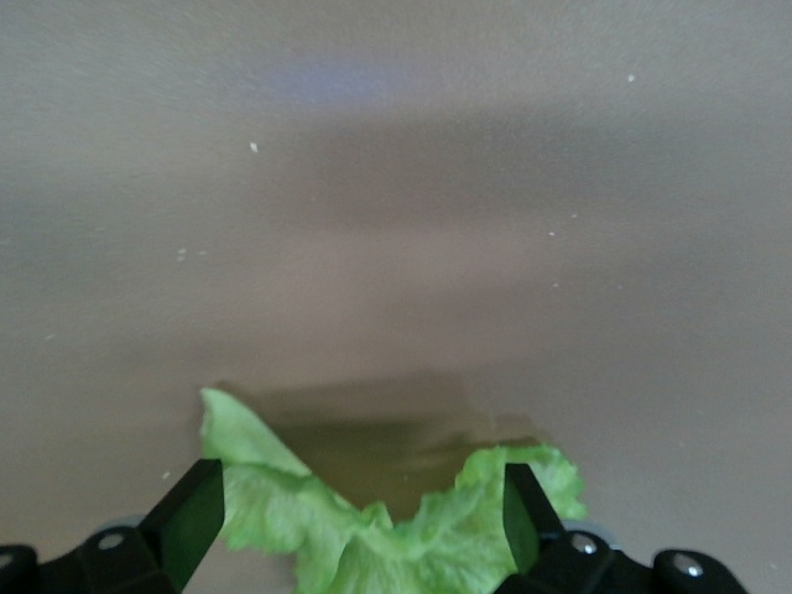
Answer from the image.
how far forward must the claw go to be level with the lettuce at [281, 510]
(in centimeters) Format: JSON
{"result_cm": 1}
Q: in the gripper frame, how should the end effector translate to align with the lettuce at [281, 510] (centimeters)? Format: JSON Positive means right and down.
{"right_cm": -3, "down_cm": 2}
